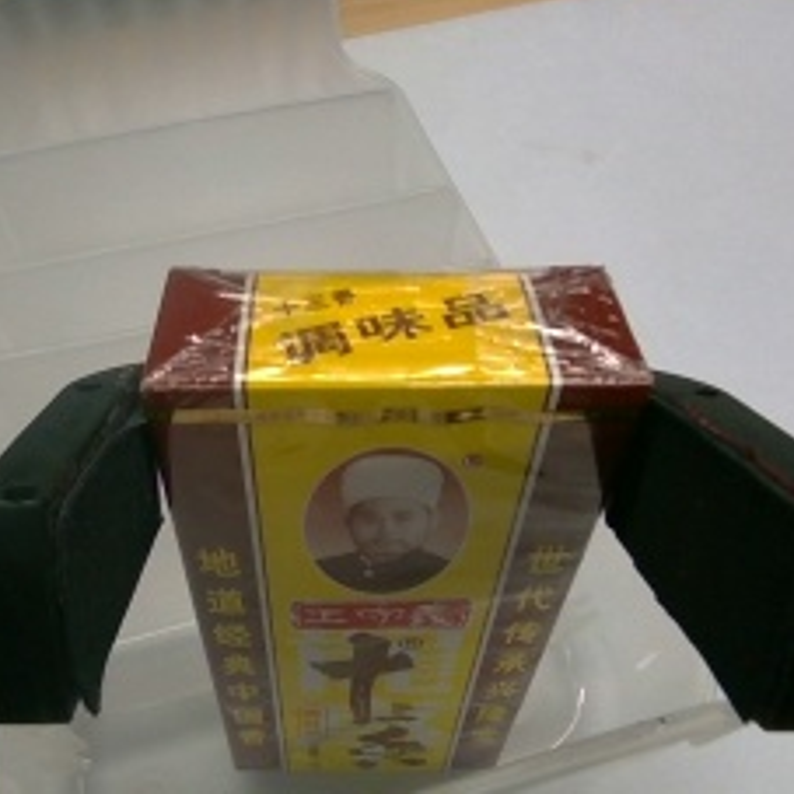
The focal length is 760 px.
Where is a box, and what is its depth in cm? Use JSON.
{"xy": [397, 410], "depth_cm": 8.5}
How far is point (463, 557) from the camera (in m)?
0.10
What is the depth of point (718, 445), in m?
0.08
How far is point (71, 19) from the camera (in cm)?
22.7
